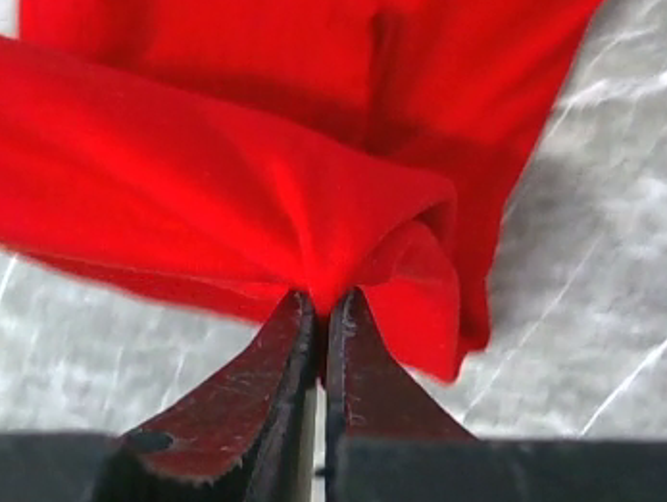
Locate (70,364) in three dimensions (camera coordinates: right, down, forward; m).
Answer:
(-0.130, 0.056, 0.380)

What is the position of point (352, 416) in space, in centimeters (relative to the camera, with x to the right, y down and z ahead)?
(0.2, 1.8, 8.4)

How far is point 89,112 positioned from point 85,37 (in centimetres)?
15.0

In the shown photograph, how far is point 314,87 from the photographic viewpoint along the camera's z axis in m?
0.289

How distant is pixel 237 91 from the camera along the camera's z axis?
301 millimetres

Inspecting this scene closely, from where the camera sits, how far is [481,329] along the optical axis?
0.294 metres

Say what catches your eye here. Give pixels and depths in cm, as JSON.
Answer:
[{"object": "cloth", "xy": [339, 256], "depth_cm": 15.1}]

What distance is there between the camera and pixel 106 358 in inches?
14.61

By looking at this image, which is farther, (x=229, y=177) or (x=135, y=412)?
(x=135, y=412)

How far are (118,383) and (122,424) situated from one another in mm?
21

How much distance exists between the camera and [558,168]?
10.86 inches

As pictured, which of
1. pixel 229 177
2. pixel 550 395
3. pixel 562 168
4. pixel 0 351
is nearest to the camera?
pixel 229 177

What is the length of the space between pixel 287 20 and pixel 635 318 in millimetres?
174

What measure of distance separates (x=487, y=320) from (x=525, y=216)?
4.3 cm

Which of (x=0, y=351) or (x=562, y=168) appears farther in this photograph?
(x=0, y=351)

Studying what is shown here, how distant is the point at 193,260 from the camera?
0.181m

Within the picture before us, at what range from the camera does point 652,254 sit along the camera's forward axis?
0.271 metres

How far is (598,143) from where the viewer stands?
26.9cm
